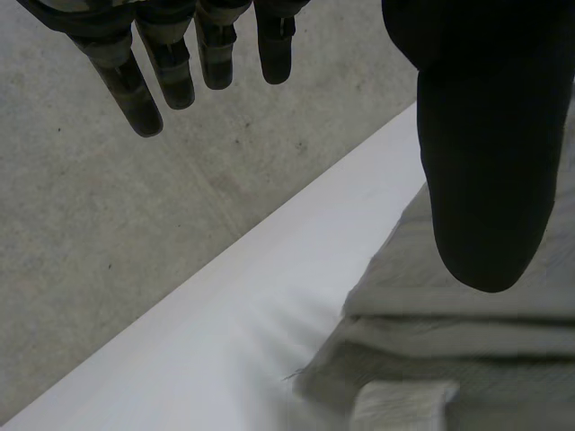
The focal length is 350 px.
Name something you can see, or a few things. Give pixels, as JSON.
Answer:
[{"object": "small white tag", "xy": [400, 405]}, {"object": "cloth", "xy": [503, 360]}]

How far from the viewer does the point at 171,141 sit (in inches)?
24.29

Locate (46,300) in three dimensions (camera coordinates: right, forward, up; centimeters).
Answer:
(-37.9, 54.6, -12.8)

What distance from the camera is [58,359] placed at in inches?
21.93

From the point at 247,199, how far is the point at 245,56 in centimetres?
27.4

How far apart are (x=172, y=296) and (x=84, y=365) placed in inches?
6.48

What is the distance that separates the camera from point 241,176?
0.675 m

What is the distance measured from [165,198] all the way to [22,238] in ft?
0.715

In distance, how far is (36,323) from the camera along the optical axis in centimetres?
54.2

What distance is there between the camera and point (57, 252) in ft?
1.805

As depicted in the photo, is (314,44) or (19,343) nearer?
(19,343)

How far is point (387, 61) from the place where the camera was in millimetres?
817

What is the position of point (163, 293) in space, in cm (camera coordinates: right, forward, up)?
(-22.0, 62.1, -13.2)

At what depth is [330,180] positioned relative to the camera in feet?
2.204

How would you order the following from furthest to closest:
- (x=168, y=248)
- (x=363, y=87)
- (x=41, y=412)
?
(x=363, y=87) > (x=168, y=248) > (x=41, y=412)

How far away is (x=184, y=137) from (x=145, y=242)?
0.197 metres

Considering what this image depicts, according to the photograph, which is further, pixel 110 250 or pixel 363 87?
pixel 363 87

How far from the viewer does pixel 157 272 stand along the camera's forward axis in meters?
0.616
